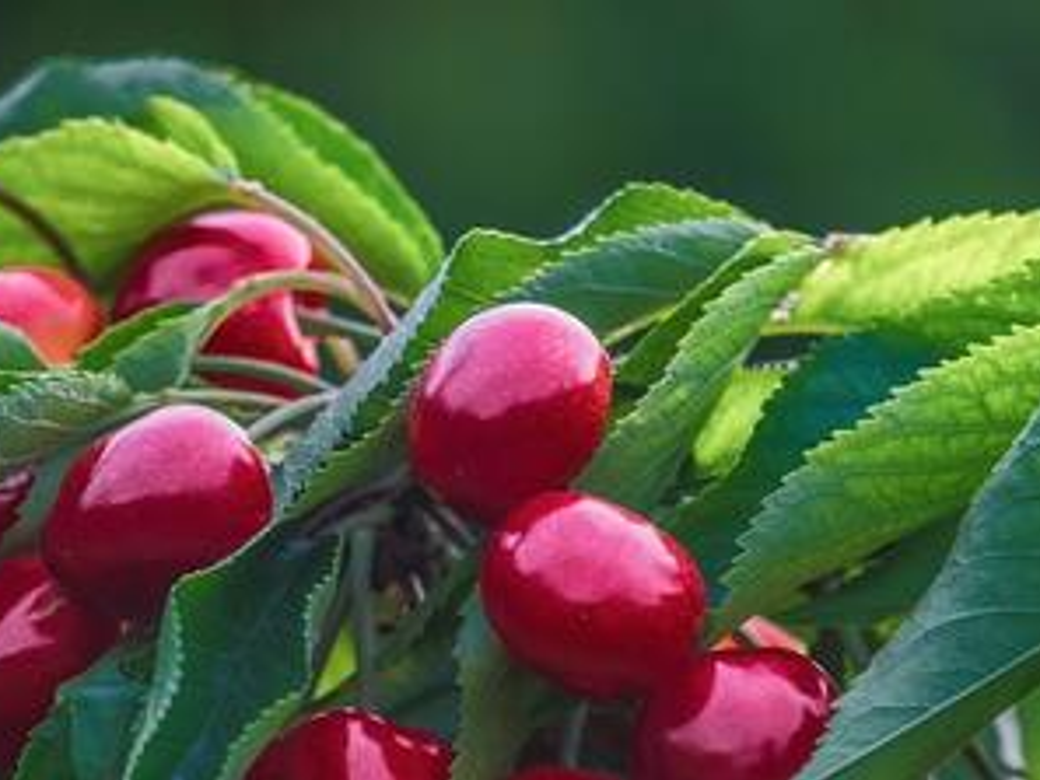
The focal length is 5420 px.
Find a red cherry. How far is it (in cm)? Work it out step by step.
Pixel: (593, 596)
Edges: (491, 540), (691, 652)
Size in the image = √((691 - 491)² + (652 - 540)²) = 229 px
True size ≈ 2.4 cm
Distance from the camera = focal length × true size / size in the image = 5420 × 2.4 / 229 = 56.8 cm
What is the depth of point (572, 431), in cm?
58.6
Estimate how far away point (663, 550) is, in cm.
57.2
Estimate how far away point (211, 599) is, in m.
0.563
